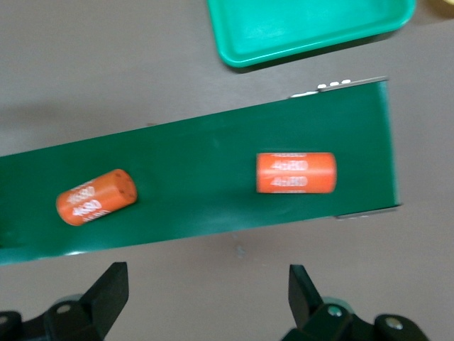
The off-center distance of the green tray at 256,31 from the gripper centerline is 0.051 m to the right.
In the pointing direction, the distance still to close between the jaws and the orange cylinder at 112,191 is 0.165 m.
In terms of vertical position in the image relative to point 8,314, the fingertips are further up.
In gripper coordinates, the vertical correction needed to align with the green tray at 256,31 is 0.227 m up.
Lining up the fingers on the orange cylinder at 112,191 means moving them 0.125 m to the left and 0.018 m up.
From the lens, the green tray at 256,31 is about 0.378 m away.
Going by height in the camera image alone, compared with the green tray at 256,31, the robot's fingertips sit lower.
